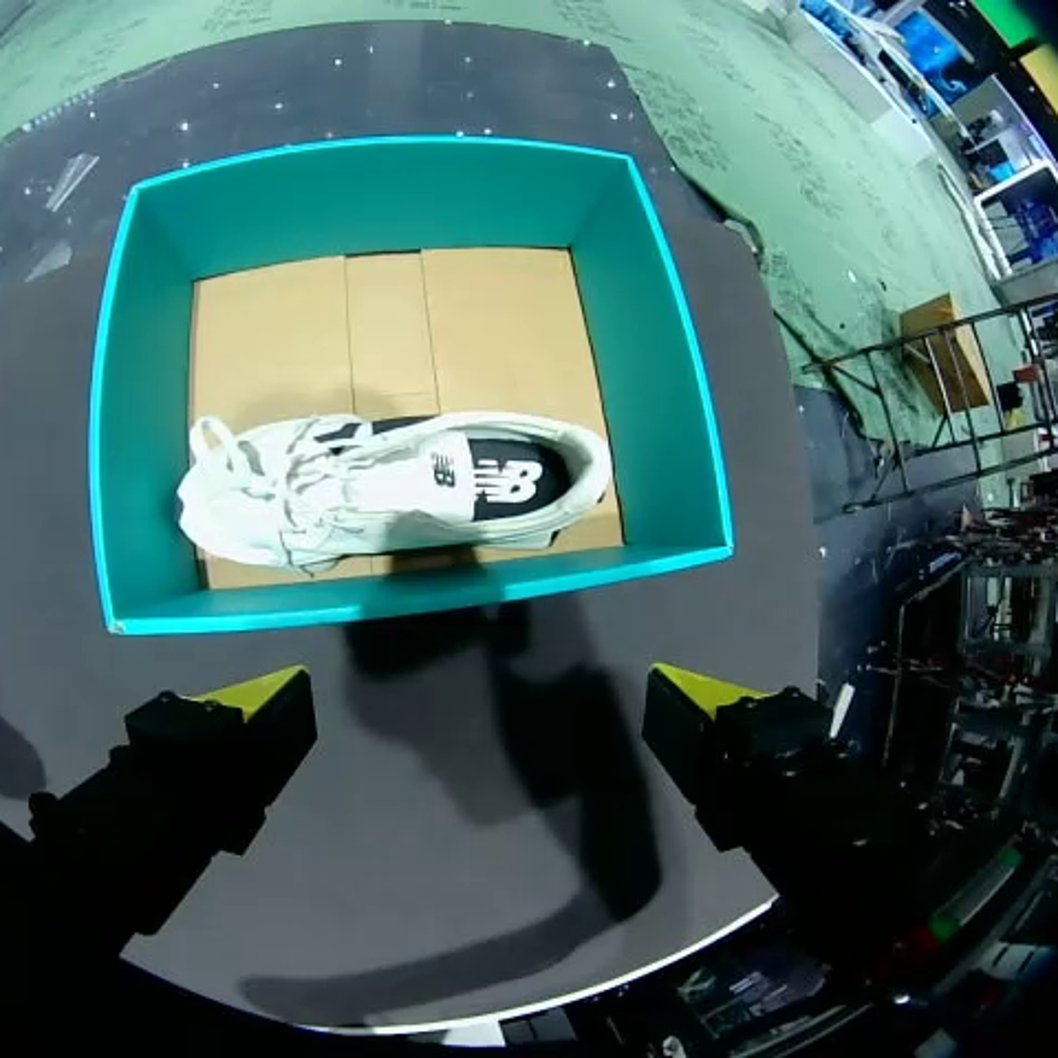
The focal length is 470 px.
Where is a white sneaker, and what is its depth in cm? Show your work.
Location: (300, 494)
Opposite edges: (393, 423), (395, 550)
Size in the image = √((395 - 393)² + (550 - 423)²) = 127 px
Real size ≈ 7.5 cm
Depth = focal length × real size / size in the image = 470 × 7.5 / 127 = 27.8 cm
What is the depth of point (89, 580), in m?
0.302
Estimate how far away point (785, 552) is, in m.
0.435
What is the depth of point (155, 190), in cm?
20.8
